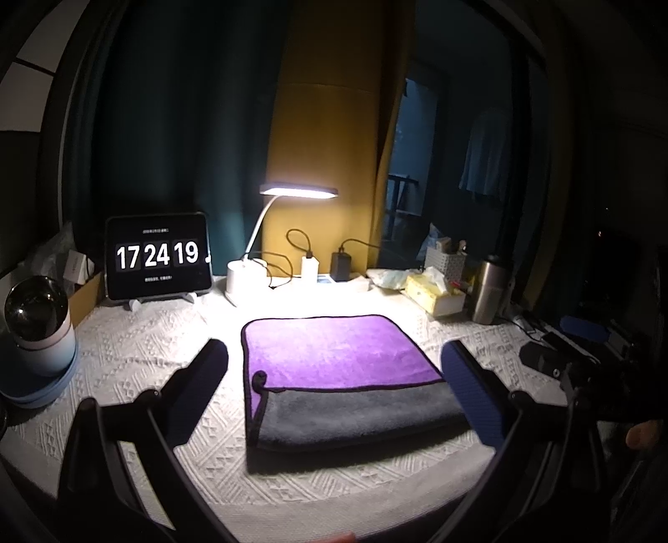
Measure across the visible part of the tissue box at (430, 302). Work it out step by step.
Physical span ≈ 6.0 cm
Edge pixels: (427, 312), (437, 286)
Apparent span = sqrt((437 - 427)^2 + (312 - 286)^2) = 28 px
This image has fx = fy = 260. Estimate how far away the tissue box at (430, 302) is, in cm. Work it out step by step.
Depth = focal length * physical span / apparent span = 260 * 6.0 / 28 = 55.7 cm
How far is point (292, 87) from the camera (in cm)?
46.8
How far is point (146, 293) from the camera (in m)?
0.43
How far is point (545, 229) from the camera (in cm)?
90.5
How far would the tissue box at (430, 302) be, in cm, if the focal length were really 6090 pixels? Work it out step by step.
Depth = focal length * physical span / apparent span = 6090 * 6.0 / 28 = 1305.0 cm
